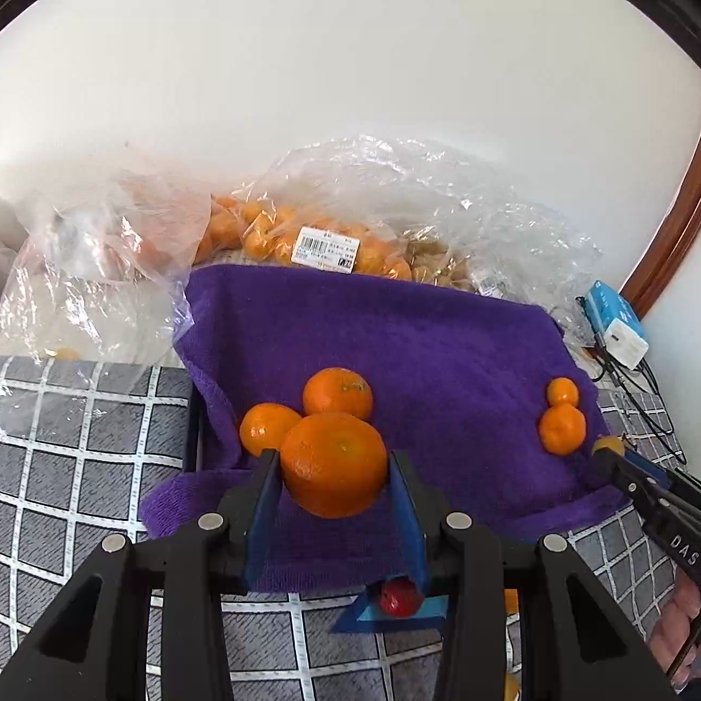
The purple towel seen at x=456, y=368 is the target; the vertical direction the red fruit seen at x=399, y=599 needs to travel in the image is up.
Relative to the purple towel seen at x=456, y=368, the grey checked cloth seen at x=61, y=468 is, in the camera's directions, 26.4 cm to the left, 6.1 cm down and 11.8 cm back.
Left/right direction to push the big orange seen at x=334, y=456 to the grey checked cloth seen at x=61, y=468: left.
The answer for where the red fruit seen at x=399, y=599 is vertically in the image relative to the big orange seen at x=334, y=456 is down.
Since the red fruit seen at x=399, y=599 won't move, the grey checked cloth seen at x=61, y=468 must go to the right in the image to meet it.
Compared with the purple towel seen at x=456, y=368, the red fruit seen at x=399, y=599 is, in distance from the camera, closer.
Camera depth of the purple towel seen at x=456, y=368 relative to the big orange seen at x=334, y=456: farther.
